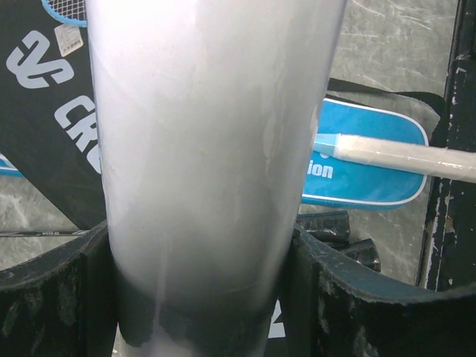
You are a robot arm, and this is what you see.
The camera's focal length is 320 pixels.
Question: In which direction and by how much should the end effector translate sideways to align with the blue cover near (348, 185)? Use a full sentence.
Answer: The side offset from the fingertips to the blue cover near (348, 185) works out to 0.133 metres to the right.

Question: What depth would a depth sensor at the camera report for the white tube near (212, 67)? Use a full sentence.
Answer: The white tube near (212, 67) lies at roughly 0.063 metres from the camera.

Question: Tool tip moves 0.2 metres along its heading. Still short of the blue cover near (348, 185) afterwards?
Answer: no

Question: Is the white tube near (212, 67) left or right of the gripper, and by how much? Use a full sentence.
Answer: The side offset from the fingertips to the white tube near (212, 67) works out to 0.005 metres to the right.

